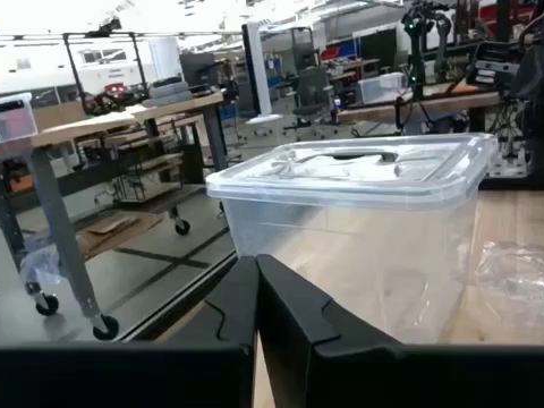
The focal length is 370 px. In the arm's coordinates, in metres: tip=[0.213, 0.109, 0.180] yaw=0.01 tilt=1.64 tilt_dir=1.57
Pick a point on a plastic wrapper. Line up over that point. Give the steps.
Plastic wrapper: pixel (529, 277)
Spot straight below the gripper: below the image
Error right in the image ~ 0.268 m
Error up in the image ~ 0.232 m
Image right, in the arm's axes = (cos(yaw), sin(yaw)) = (cos(0.01), sin(0.01)) = (1.000, 0.010)
Image up, in the arm's axes = (-sin(yaw), cos(yaw)) = (-0.010, 1.000)
Move = error right * image right + error up * image up = 0.268 * (1.000, 0.010) + 0.232 * (-0.010, 1.000) = (0.266, 0.235) m
Goal = tip + move = (0.213, 0.109) + (0.266, 0.235) = (0.479, 0.344) m
Distance to move = sqrt(0.266**2 + 0.235**2) = 0.355 m
Lined up before the move (within 0.02 m)? 0.355 >= 0.02, so no
